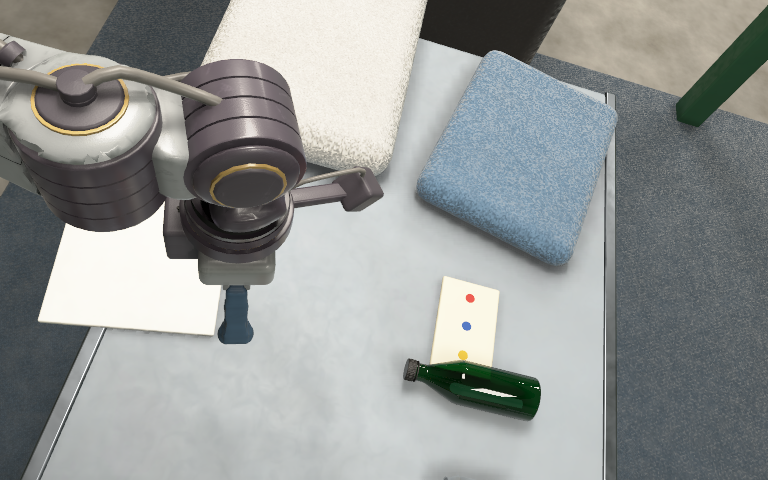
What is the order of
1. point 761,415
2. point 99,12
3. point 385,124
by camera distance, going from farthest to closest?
point 99,12, point 761,415, point 385,124

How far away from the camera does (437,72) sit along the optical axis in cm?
128.0

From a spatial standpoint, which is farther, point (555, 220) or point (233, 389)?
point (555, 220)

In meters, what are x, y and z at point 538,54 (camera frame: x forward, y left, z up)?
(2.612, -0.636, 0.764)

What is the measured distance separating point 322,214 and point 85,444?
1.592 feet

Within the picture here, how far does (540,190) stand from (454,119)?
0.204 meters

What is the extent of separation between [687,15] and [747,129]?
685 mm

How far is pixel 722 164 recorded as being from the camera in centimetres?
253.6

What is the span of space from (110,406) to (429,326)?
0.477 metres

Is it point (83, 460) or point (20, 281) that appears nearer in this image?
point (83, 460)

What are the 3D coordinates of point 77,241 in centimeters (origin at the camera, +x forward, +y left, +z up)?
(94.7, 45.8, -0.2)

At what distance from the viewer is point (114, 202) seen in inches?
11.96

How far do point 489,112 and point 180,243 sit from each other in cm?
87.6

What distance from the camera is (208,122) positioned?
302 mm

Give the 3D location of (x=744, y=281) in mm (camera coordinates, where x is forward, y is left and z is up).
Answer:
(2276, -1294, -149)

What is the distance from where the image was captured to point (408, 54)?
1.179 meters

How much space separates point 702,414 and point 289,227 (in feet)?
6.527

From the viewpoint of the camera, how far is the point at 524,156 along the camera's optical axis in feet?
3.753

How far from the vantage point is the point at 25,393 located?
160.5 cm

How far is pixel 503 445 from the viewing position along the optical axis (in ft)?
3.105

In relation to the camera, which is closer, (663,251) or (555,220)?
(555,220)

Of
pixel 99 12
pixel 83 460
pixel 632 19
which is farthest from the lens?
pixel 632 19

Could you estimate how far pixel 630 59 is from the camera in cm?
275.5
